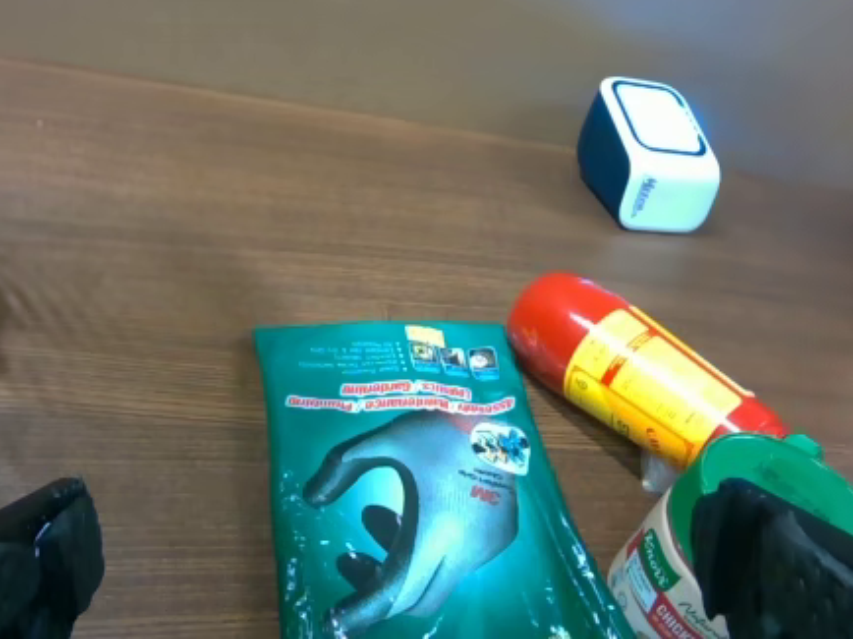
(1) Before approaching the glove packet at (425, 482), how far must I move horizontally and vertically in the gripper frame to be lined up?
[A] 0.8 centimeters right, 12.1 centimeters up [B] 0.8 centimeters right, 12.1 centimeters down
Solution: B
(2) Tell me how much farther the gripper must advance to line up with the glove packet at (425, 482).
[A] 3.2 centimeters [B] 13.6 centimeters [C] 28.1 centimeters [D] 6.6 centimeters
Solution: B
